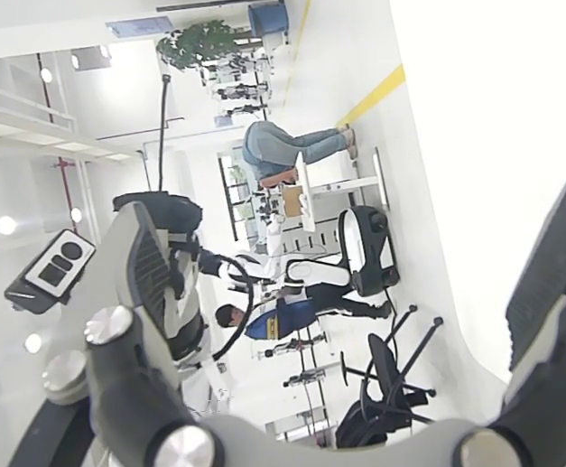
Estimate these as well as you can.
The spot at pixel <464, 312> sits 57 cm from the camera.
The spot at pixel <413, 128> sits 216 cm from the camera.
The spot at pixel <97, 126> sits 657 cm from the camera.
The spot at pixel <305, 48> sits 432 cm from the camera.
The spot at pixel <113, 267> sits 10 cm from the camera.
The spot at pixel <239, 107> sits 630 cm from the camera.
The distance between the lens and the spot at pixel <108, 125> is 657 cm.
